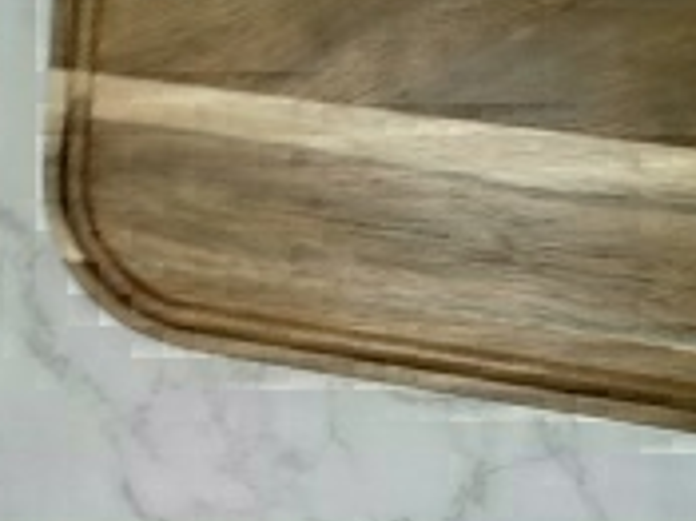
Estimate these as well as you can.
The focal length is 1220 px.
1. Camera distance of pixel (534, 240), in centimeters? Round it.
Approx. 40 cm.
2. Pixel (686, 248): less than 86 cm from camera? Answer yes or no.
Yes.
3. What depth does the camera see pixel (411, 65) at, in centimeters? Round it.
Approx. 39 cm.
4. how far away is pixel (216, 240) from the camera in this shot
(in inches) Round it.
Approx. 16 in.
